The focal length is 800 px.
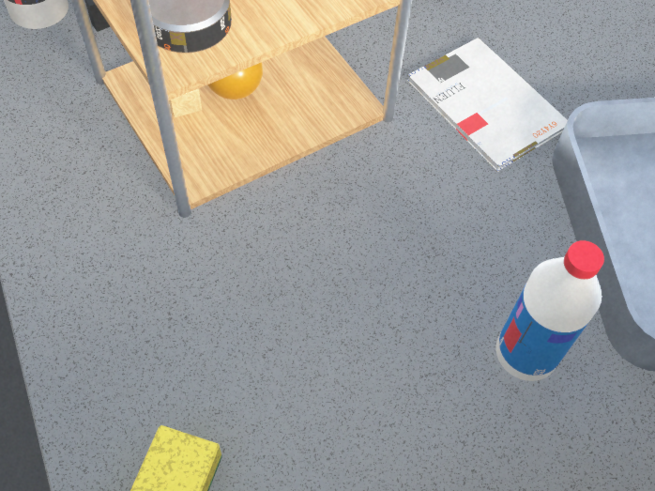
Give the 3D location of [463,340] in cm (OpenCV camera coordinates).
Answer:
(14.2, 9.9, 83.0)

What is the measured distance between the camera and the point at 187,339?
820 mm

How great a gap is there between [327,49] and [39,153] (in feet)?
1.232

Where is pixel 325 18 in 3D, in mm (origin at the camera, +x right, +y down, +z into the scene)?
(-2, -226, 796)

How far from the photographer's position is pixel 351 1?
0.810 m

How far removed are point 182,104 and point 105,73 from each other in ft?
0.396

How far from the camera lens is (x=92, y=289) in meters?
0.846

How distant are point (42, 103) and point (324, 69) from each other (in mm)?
347

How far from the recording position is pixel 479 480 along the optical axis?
2.474ft

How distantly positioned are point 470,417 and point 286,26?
1.399 feet

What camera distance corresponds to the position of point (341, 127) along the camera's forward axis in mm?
959

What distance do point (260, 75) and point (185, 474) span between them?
0.472m

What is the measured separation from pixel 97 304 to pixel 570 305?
47.6 centimetres

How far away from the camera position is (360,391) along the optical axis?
0.796 meters

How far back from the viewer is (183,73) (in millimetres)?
751

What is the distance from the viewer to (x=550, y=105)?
0.989 meters

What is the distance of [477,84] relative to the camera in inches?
39.45

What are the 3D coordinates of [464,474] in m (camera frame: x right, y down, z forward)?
(0.131, 0.219, 0.756)
